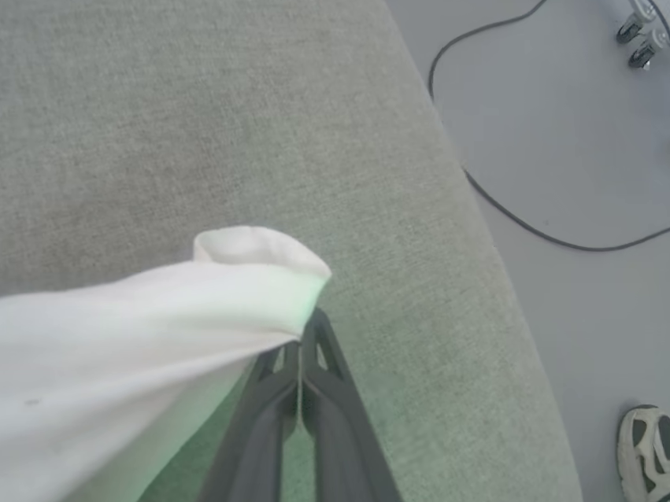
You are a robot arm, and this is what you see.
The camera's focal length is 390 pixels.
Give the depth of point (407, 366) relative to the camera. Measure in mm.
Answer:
168mm.
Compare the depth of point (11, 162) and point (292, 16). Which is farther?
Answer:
Point (292, 16).
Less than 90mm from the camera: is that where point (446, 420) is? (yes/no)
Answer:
No.
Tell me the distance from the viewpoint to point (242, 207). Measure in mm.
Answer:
153mm.
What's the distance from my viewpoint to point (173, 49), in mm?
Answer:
162mm.
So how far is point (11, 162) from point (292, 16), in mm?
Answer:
144mm.
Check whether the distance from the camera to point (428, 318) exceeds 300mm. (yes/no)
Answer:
No.
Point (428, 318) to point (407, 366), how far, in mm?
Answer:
24mm.
